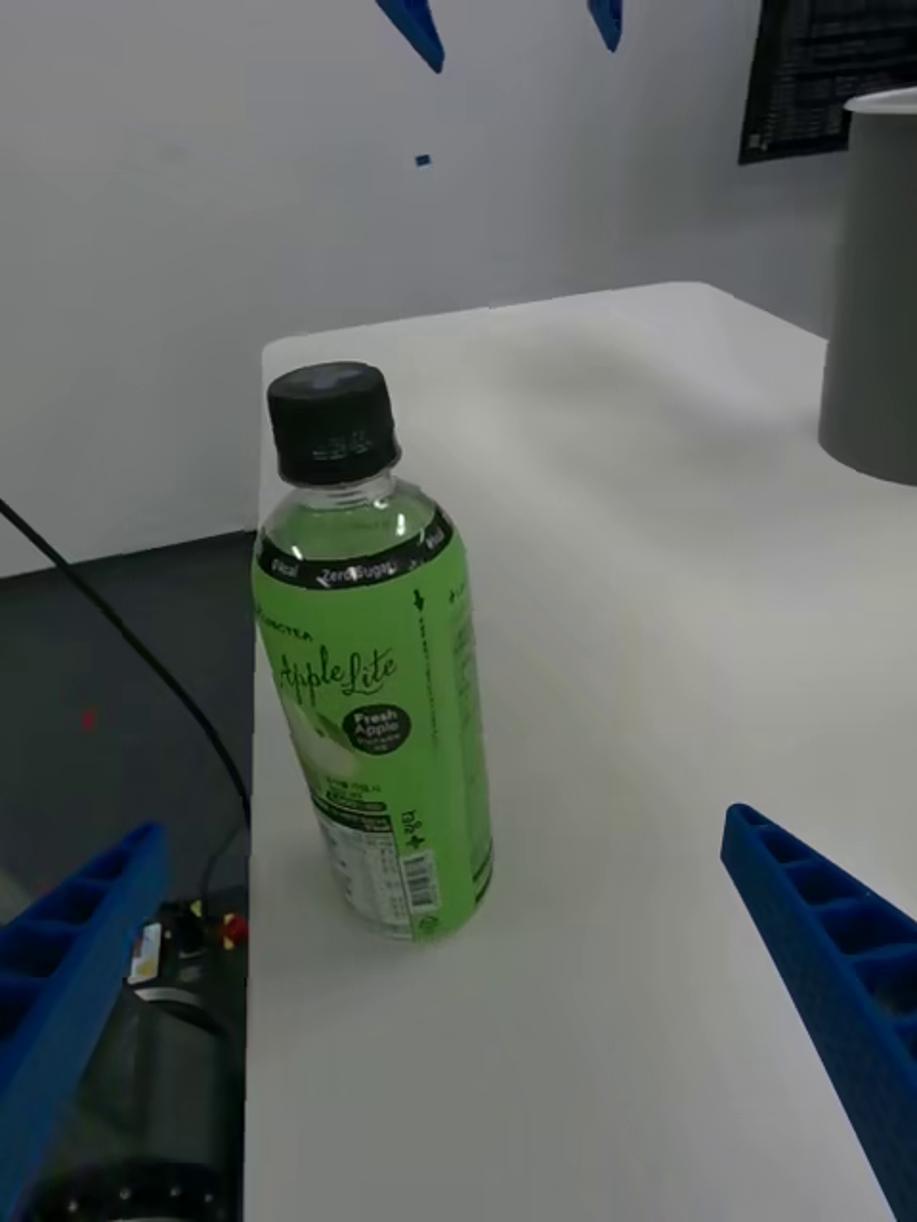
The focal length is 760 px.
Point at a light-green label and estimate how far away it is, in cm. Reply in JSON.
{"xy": [377, 690], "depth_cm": 20.4}
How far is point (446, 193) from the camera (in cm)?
165.2
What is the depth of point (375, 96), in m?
1.523
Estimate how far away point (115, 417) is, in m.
1.730
